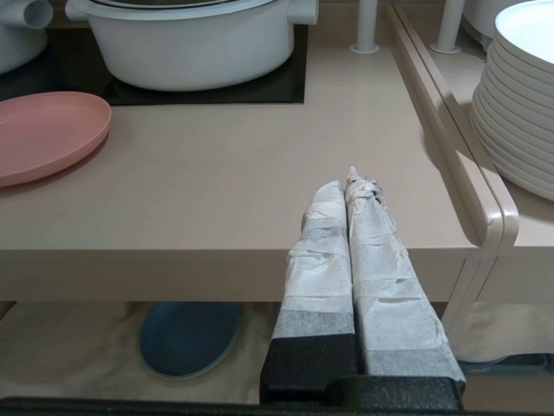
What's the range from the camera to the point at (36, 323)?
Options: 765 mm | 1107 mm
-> 765 mm
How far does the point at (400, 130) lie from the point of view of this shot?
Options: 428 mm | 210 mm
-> 428 mm
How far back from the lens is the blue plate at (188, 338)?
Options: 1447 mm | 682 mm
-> 682 mm
